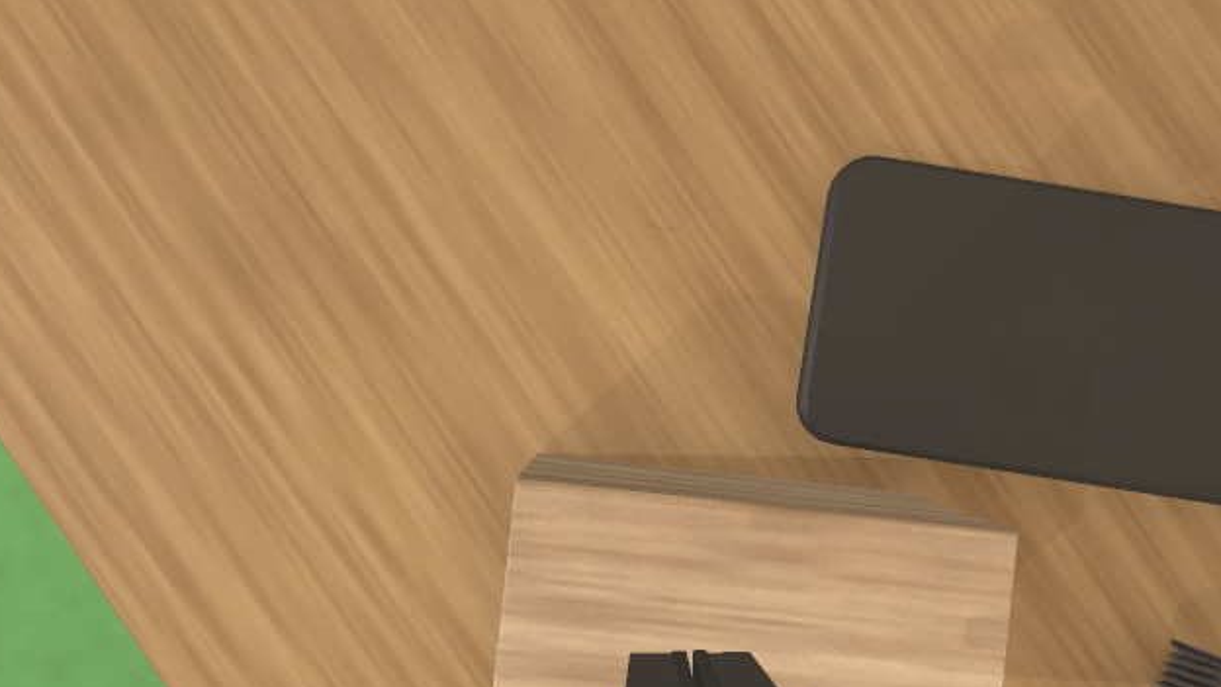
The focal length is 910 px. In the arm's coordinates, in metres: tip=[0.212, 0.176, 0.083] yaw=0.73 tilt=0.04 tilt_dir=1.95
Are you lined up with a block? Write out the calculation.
Block: at (769, 584)
Spot straight below the gripper: (674, 620)
Gap right in the image ~ 0.019 m
Gap up in the image ~ 0.007 m
Image right, in the arm's axes = (cos(yaw), sin(yaw)) = (cos(0.73), sin(0.73)) = (0.745, 0.667)
Image up, in the arm's axes = (-sin(yaw), cos(yaw)) = (-0.667, 0.745)
Move = gap right * image right + gap up * image up = 0.019 * (0.745, 0.667) + 0.007 * (-0.667, 0.745) = (0.009, 0.018) m
Goal = tip + move = (0.212, 0.176) + (0.009, 0.018) = (0.221, 0.194) m
Length of the move = sqrt(0.009**2 + 0.018**2) = 0.02012 m
Lined up (within 0.02 m)? 0.02012 >= 0.02, so no
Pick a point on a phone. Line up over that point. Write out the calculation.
Phone: at (1067, 335)
Spot straight below the gripper: (674, 620)
Gap right in the image ~ 0.107 m
Gap up in the image ~ 0.058 m
Image right, in the arm's axes = (cos(yaw), sin(yaw)) = (cos(0.73), sin(0.73)) = (0.745, 0.667)
Image up, in the arm's axes = (-sin(yaw), cos(yaw)) = (-0.667, 0.745)
Move = gap right * image right + gap up * image up = 0.107 * (0.745, 0.667) + 0.058 * (-0.667, 0.745) = (0.041, 0.115) m
Goal = tip + move = (0.212, 0.176) + (0.041, 0.115) = (0.253, 0.291) m
Length of the move = sqrt(0.041**2 + 0.115**2) = 0.122 m
Lined up already (within 0.02 m)? 0.122 >= 0.02, so no
